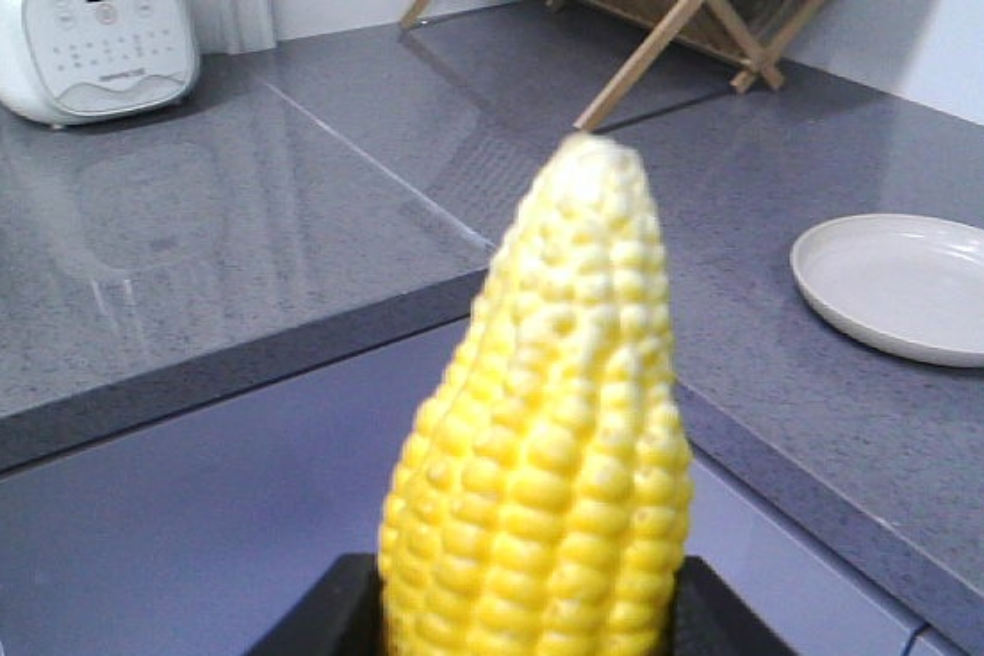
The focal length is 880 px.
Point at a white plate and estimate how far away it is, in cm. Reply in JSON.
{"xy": [926, 289], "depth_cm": 72.4}
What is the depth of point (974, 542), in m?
0.51
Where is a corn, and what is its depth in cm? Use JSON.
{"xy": [530, 557], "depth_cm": 9.7}
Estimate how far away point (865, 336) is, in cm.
65.0
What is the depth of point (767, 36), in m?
1.06
